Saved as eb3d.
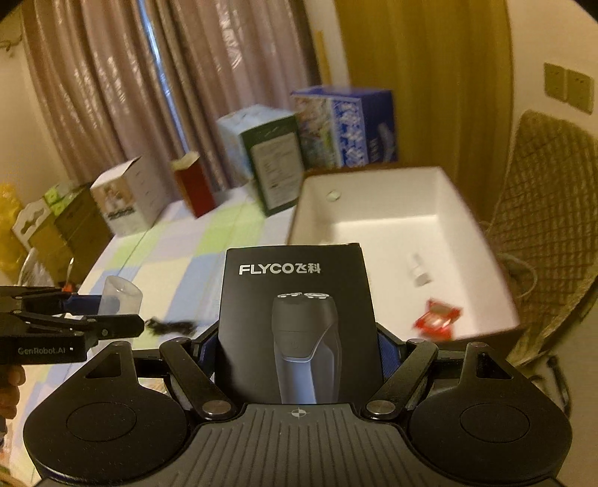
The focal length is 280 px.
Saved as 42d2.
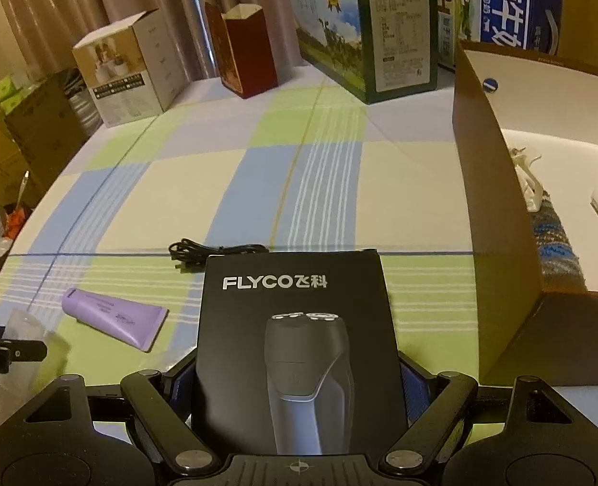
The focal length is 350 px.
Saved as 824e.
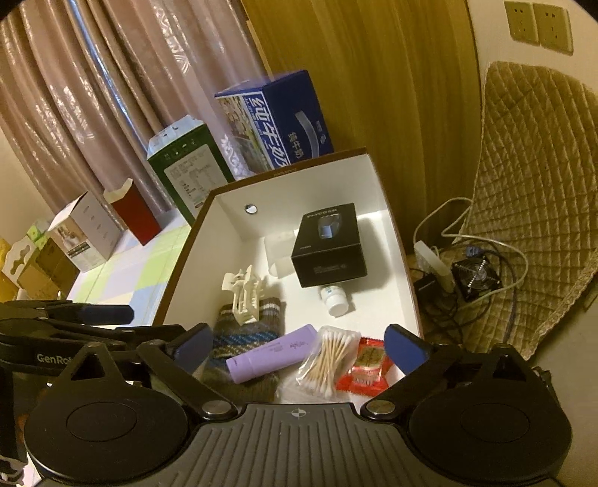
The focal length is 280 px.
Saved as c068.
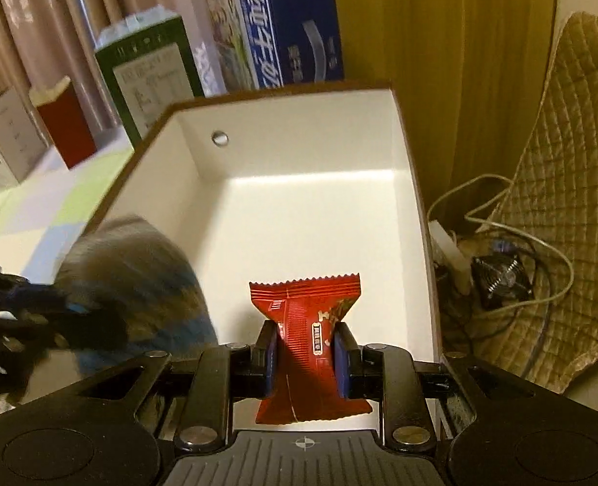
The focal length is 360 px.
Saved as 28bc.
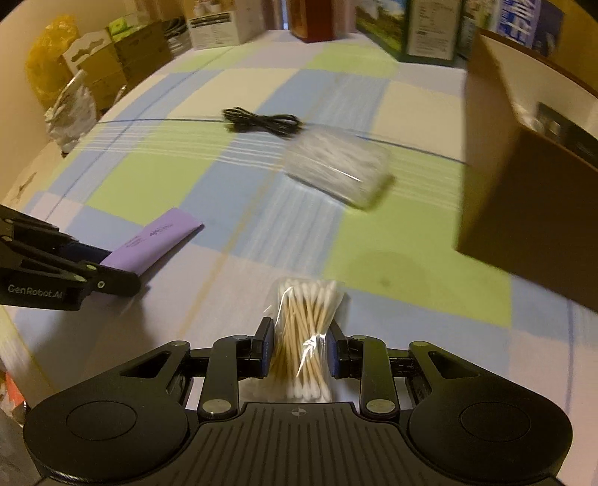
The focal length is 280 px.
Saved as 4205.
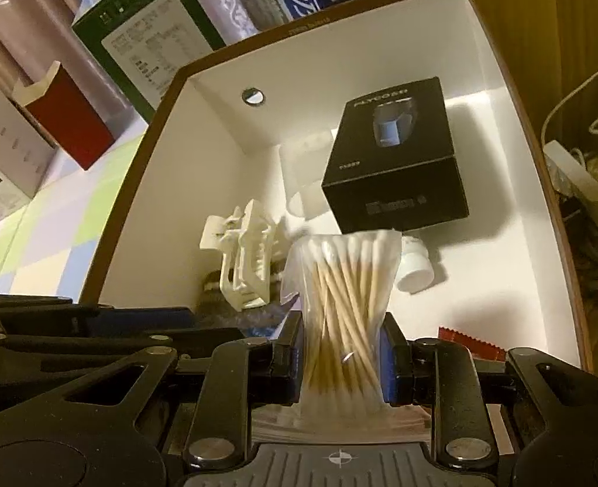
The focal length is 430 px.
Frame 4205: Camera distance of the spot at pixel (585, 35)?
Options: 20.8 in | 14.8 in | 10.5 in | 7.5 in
20.8 in
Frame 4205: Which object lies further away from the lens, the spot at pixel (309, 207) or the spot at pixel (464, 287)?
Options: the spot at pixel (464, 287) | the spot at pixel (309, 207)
the spot at pixel (309, 207)
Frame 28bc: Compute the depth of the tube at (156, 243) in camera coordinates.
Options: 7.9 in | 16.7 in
7.9 in
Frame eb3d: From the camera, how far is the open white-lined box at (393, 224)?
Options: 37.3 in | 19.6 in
19.6 in
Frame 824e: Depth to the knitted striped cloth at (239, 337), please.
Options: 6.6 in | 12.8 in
12.8 in
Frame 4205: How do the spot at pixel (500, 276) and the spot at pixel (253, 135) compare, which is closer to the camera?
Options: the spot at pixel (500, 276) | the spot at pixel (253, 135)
the spot at pixel (500, 276)
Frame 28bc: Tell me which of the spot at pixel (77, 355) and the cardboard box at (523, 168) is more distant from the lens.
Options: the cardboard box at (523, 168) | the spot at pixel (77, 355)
the spot at pixel (77, 355)
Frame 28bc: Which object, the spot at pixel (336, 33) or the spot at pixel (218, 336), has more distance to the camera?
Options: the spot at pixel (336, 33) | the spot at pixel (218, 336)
the spot at pixel (336, 33)
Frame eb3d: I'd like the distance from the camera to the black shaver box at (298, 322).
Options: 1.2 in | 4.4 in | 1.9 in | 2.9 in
4.4 in
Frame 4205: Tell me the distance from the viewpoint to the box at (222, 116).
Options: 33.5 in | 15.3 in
15.3 in
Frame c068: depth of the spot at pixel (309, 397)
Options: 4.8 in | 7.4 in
4.8 in
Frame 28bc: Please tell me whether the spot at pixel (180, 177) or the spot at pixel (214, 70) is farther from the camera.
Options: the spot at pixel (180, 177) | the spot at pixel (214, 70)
the spot at pixel (214, 70)
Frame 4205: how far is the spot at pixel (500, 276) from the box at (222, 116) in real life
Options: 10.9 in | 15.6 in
10.9 in
